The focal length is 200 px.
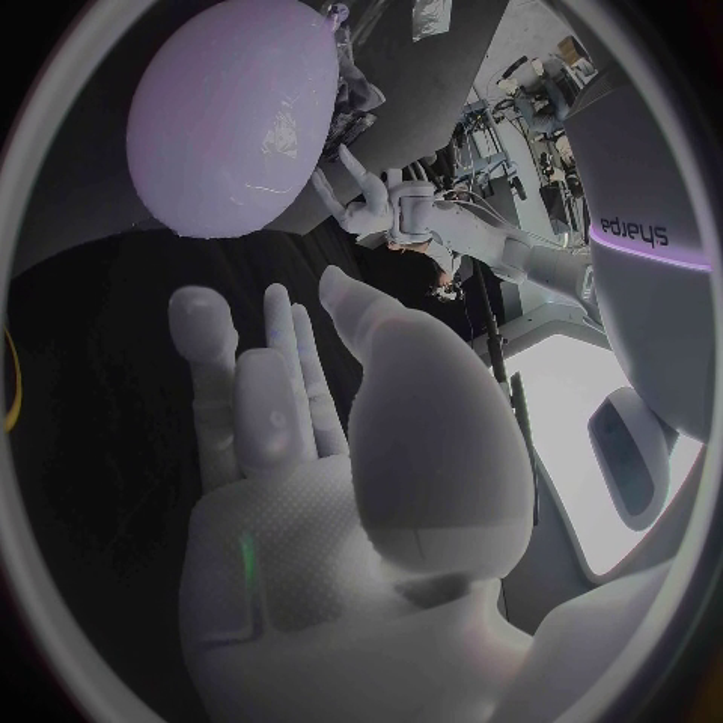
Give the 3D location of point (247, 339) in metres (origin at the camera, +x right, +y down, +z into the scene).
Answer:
(-0.441, -0.070, 0.749)

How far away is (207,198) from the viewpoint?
9.2 centimetres

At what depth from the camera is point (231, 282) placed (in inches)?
28.60

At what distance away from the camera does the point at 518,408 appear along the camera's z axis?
1.532 feet

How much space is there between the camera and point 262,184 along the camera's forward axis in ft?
0.357

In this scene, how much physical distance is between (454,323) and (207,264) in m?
2.955

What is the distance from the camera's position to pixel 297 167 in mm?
118

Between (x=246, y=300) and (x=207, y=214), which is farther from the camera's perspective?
(x=246, y=300)

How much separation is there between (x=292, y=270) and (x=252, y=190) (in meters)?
1.227

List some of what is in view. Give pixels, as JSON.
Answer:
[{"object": "balloon", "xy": [232, 113]}]

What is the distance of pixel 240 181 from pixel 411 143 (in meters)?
0.552

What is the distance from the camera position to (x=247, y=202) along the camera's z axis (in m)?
0.114

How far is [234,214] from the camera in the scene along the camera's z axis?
0.378ft

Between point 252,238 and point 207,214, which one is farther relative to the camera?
point 252,238

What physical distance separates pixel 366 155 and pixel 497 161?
4.052 ft

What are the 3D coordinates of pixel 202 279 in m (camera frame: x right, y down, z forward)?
(-0.566, -0.241, 0.592)

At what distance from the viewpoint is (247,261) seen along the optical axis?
848mm
